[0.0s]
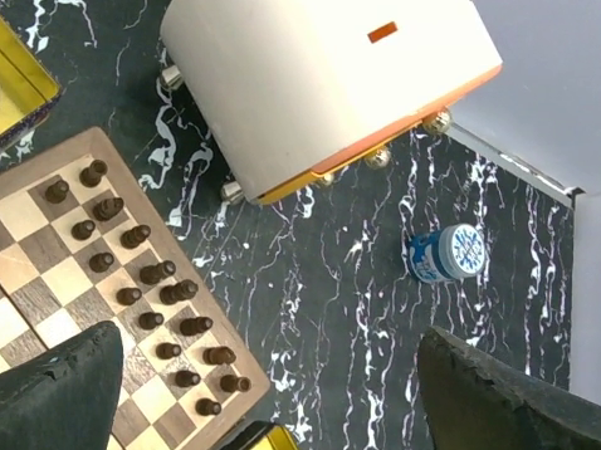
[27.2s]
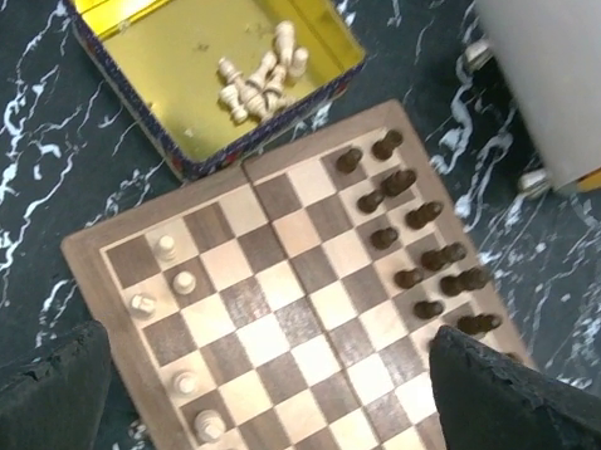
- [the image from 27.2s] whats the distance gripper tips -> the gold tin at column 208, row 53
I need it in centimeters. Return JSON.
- {"answer_cm": 35.9}
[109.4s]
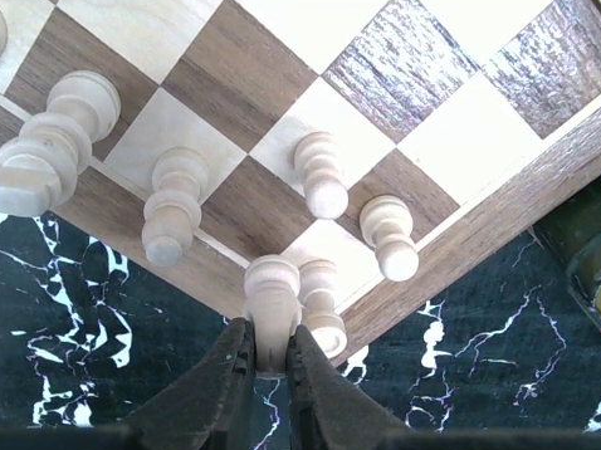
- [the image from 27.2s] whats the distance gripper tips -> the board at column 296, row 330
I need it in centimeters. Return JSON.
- {"answer_cm": 25.5}
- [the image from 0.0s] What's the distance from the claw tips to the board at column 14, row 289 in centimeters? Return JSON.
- {"answer_cm": 33.2}
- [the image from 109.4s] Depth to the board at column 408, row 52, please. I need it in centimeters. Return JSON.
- {"answer_cm": 14.0}
